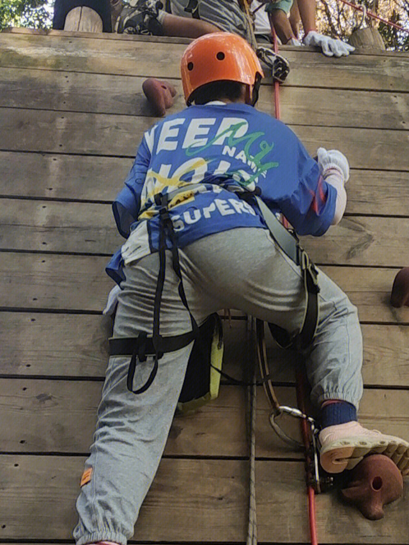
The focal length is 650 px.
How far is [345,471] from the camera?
188 centimetres

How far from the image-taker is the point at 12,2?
1045 cm

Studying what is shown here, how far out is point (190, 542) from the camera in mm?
1819

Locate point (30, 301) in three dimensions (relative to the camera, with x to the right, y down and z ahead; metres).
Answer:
(-0.63, 0.10, 2.37)

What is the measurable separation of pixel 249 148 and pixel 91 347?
86cm

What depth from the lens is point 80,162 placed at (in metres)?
2.84

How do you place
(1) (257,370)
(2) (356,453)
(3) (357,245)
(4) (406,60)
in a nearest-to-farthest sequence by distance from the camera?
(2) (356,453) → (1) (257,370) → (3) (357,245) → (4) (406,60)

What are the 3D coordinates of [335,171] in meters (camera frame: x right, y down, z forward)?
(0.50, -0.38, 2.43)

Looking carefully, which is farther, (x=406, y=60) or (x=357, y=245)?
(x=406, y=60)

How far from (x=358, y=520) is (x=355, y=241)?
3.73 feet

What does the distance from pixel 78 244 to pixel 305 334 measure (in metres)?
1.03

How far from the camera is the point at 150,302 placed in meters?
1.89

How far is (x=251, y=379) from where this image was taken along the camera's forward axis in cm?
216

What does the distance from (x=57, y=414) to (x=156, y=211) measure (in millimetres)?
718

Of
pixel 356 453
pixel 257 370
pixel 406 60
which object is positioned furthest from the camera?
pixel 406 60

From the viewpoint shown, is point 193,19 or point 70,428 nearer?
point 70,428

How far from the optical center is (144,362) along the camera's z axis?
1.85 metres

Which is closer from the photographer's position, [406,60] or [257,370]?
[257,370]

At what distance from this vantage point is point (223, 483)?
6.36ft

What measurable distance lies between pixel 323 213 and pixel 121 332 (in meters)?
0.83

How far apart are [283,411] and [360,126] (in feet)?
5.55

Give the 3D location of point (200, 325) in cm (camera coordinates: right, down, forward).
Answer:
(-1, 17, 204)

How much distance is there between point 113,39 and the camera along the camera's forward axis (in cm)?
348
